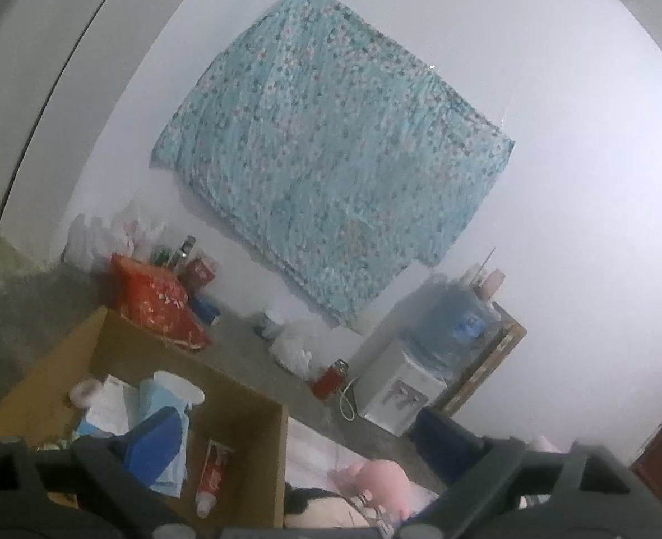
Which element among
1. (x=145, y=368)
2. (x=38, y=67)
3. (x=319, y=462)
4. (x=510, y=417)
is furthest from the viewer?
(x=510, y=417)

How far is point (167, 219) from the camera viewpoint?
73.03 inches

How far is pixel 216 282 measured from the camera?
1949mm

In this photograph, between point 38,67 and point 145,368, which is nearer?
point 145,368

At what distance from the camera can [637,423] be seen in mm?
2244

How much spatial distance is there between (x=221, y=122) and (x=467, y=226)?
1.230 m

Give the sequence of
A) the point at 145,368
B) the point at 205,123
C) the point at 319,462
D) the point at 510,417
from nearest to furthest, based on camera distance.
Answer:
the point at 145,368 → the point at 319,462 → the point at 205,123 → the point at 510,417

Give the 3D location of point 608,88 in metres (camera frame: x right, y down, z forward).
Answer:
(1.560, -1.042, 1.802)

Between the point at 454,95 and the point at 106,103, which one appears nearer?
the point at 106,103

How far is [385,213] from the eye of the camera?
74.34 inches

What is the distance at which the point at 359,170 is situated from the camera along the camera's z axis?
1.838 m

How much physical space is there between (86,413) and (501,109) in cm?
204.2

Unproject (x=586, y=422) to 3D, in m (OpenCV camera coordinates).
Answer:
(1.661, 0.922, 2.185)

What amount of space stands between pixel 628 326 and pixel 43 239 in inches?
118.39

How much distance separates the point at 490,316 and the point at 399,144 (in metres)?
0.866

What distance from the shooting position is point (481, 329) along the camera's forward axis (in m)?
1.798

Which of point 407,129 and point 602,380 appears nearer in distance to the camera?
point 407,129

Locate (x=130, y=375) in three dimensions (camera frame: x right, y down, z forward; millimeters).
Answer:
(-283, 147, 529)

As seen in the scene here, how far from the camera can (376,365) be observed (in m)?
2.008

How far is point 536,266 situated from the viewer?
1.978 metres

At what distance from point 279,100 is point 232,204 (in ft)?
1.684

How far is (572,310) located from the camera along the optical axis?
202.1 cm

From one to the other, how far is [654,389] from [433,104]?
2409mm
